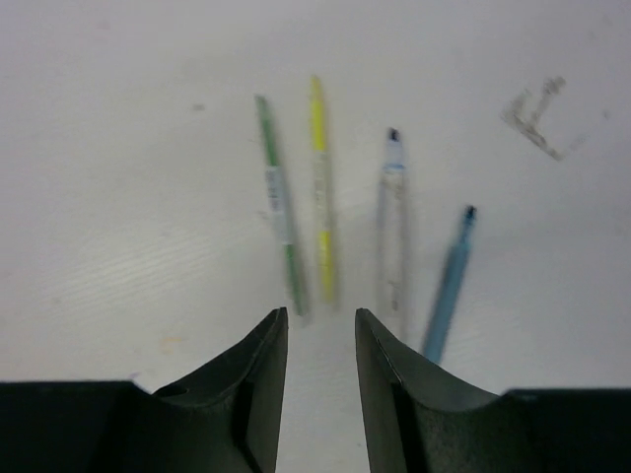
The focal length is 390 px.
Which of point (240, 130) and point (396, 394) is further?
point (240, 130)

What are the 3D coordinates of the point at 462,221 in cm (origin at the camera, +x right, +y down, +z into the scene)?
(8.4, -1.3, 23.4)

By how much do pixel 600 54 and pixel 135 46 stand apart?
0.284 metres

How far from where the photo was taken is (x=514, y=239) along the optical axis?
9.20 inches

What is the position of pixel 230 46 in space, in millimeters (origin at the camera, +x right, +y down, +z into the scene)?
(-58, -123, 241)

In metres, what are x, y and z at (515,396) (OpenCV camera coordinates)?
(0.017, 0.014, 0.035)

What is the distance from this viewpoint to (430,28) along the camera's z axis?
0.758 ft

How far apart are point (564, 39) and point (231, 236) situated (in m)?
0.232

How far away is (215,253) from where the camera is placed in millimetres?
249

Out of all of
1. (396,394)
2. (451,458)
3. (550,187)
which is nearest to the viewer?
(451,458)

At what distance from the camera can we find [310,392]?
0.249 metres

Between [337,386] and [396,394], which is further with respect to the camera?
[337,386]

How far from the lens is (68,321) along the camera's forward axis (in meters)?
0.259

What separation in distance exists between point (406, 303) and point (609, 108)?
6.52 inches

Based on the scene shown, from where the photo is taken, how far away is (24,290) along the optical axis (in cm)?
26.1

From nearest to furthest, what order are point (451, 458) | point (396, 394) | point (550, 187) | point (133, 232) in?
point (451, 458) < point (396, 394) < point (550, 187) < point (133, 232)

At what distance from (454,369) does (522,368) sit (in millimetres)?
41

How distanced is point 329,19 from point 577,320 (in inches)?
9.37

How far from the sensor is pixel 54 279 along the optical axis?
25.9cm

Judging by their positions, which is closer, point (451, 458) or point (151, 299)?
point (451, 458)

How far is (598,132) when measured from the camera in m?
0.227

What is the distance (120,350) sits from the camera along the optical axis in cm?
25.7

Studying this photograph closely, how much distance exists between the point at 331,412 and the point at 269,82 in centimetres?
21.3
